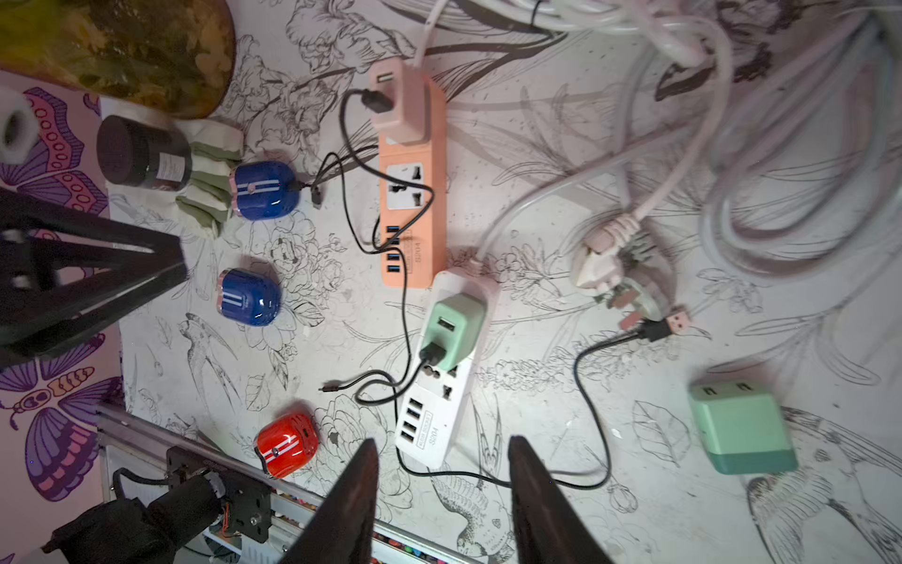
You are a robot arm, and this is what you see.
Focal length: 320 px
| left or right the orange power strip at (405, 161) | Left |
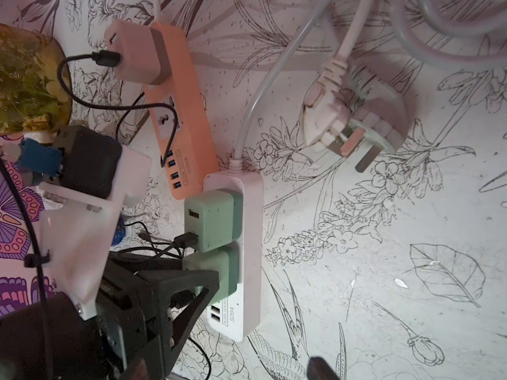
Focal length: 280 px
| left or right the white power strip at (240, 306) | Right |
